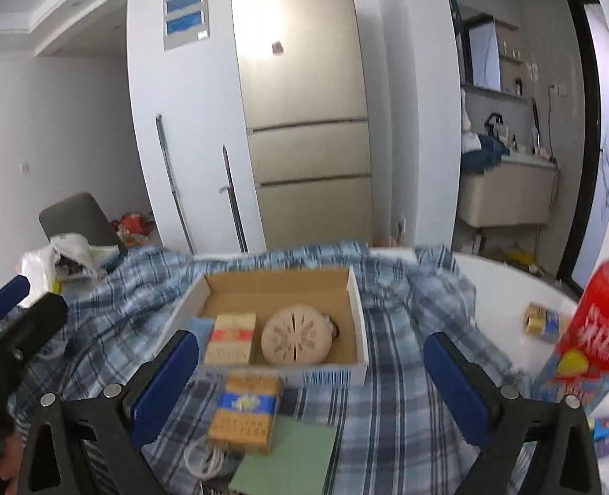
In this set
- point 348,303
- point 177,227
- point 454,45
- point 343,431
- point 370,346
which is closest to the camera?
point 343,431

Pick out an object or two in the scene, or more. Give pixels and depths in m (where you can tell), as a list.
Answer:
- round beige disc (295, 335): 0.293 m
- green card (286, 463): 0.169 m
- grey chair (79, 218): 0.809 m
- white cable (206, 457)
- red soda bottle (605, 314)
- open cardboard box (279, 286): 0.416 m

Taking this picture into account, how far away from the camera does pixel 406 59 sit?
1.027 meters

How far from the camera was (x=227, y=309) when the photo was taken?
0.392m

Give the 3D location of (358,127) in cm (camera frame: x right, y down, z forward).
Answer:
(22.5, -50.4, 104.3)

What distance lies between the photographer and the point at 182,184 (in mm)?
1677

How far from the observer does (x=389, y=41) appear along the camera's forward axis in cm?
117.7

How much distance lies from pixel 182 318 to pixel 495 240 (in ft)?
7.181

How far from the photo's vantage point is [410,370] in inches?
10.34

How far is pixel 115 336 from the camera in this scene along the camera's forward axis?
333mm

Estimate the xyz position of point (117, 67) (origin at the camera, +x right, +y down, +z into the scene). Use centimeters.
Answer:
(-244.2, -236.2, 229.5)

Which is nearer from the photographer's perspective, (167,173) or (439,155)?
(439,155)

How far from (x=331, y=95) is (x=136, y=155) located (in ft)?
10.090

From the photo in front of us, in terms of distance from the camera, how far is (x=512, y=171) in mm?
1100

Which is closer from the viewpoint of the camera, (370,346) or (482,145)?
(370,346)

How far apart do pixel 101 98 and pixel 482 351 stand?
3793 millimetres

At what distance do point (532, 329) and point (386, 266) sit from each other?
0.250 metres

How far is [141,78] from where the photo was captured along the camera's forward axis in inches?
51.89
